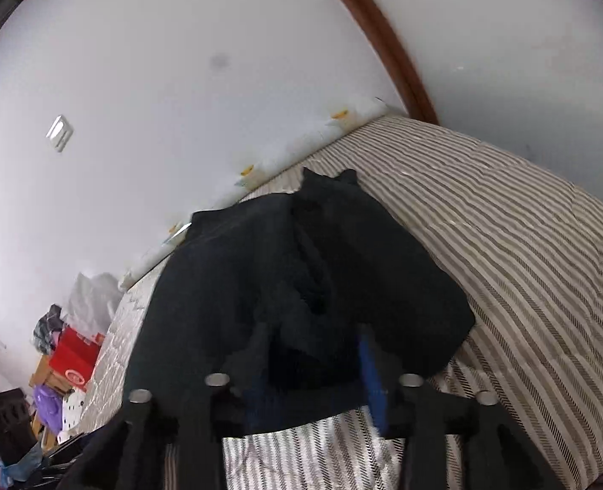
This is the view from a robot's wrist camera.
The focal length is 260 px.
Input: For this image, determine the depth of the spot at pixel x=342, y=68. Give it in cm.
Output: approx. 48.2 cm
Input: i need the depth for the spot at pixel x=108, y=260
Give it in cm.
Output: approx. 65.8 cm
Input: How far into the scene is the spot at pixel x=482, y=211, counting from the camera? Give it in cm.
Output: approx. 19.7 cm
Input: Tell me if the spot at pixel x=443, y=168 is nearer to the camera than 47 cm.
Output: yes
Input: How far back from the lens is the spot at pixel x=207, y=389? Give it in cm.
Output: approx. 7.1 cm
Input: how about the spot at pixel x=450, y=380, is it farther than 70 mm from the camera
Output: yes
